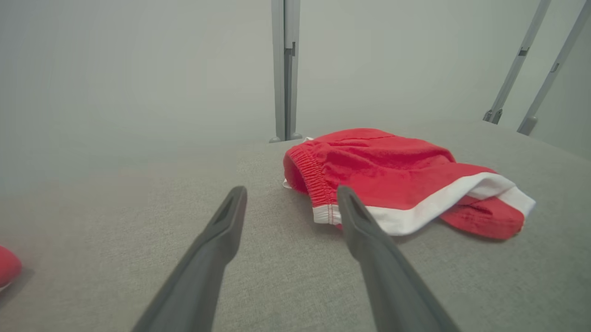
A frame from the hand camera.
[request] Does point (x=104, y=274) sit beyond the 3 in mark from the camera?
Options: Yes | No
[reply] Yes
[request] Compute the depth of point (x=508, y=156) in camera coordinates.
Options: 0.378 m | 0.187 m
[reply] 0.378 m
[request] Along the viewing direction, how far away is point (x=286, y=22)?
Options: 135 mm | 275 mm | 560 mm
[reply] 560 mm
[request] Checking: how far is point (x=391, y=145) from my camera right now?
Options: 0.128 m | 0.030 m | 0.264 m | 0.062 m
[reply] 0.264 m
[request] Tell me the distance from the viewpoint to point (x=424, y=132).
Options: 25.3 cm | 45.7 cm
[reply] 45.7 cm
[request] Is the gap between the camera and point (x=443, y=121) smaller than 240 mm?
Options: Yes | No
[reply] No
